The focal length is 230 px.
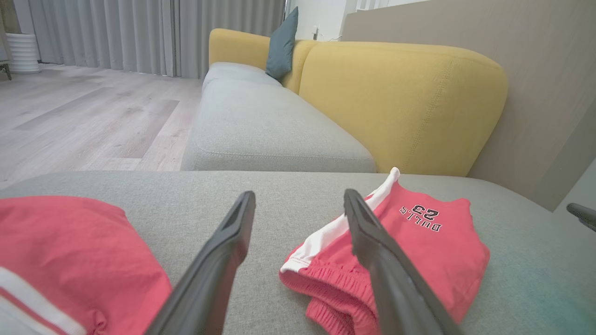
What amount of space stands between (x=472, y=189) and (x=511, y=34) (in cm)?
55.7

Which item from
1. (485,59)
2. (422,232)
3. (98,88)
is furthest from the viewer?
(98,88)

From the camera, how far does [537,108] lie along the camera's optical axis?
0.613 m

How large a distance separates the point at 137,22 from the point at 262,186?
3.557m

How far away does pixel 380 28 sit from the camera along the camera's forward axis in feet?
4.139

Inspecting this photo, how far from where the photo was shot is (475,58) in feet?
1.906

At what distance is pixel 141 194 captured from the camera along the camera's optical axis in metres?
0.306

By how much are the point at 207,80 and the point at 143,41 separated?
2.138m

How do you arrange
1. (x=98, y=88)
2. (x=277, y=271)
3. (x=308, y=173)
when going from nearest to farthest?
1. (x=277, y=271)
2. (x=308, y=173)
3. (x=98, y=88)

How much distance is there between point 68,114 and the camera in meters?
1.393

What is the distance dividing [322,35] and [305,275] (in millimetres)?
2194

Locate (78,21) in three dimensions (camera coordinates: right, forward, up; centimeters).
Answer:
(-260.2, 251.2, 185.9)

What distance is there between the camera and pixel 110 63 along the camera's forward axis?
279.9 centimetres

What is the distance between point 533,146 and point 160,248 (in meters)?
0.920

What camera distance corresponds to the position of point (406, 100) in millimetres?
659

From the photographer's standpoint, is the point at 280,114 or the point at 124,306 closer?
the point at 124,306

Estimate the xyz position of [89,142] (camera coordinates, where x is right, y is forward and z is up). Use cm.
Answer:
(-106.5, 112.5, 18.2)

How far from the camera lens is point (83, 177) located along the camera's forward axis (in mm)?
326

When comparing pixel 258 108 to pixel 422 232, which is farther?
pixel 258 108

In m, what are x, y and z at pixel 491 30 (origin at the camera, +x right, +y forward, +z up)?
(0.646, 0.723, 0.494)

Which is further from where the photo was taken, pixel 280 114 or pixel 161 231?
pixel 280 114

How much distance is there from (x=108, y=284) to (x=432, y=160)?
0.756m

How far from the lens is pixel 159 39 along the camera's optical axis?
2.828 metres
